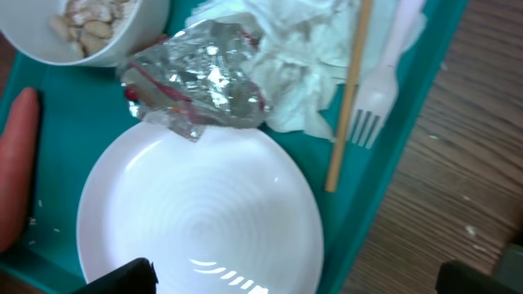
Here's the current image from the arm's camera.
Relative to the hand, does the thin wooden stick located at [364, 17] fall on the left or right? right
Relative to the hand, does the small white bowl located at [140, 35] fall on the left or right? left
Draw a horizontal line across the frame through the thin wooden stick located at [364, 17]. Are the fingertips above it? no
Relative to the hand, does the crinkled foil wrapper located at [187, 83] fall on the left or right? left
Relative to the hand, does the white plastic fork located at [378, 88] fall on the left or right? right
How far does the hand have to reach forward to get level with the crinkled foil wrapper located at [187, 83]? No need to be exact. about 11 centimeters
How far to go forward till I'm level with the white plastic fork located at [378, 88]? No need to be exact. about 13 centimeters
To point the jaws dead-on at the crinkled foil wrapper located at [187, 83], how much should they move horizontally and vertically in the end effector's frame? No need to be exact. left 7 centimeters / up 4 centimeters
